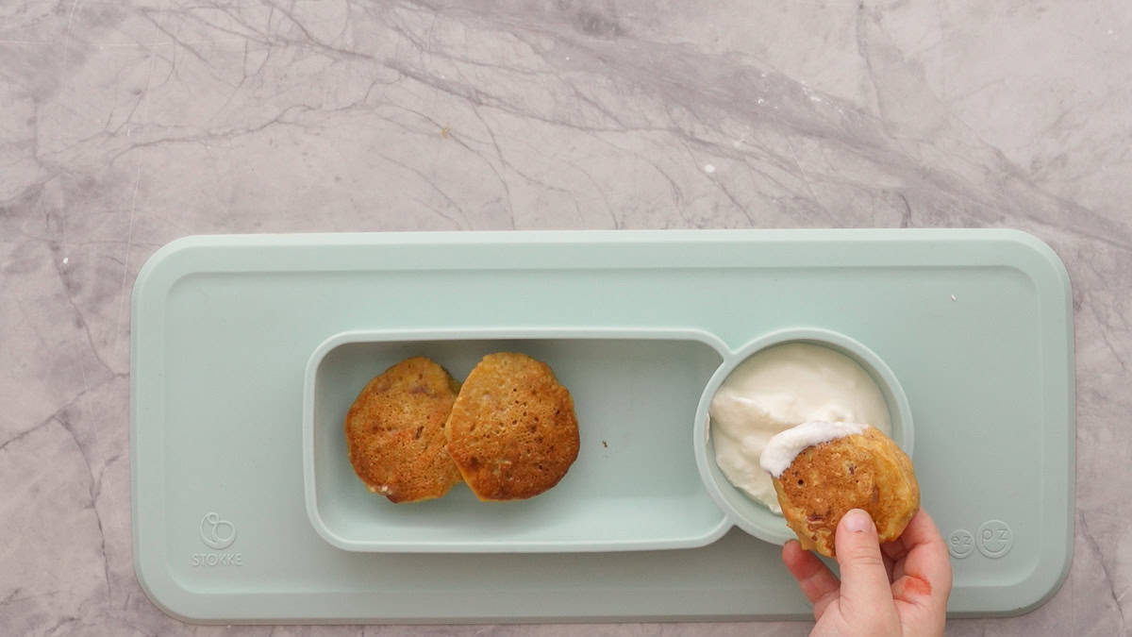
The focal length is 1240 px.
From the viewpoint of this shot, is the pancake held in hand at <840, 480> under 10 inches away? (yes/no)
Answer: no
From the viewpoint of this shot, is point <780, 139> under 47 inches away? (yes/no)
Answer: yes
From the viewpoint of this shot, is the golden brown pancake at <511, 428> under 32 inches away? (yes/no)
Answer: yes
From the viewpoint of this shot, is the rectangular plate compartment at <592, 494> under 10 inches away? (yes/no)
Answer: no
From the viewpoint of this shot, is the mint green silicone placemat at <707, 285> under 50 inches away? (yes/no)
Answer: yes
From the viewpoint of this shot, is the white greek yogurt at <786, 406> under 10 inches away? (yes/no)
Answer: no
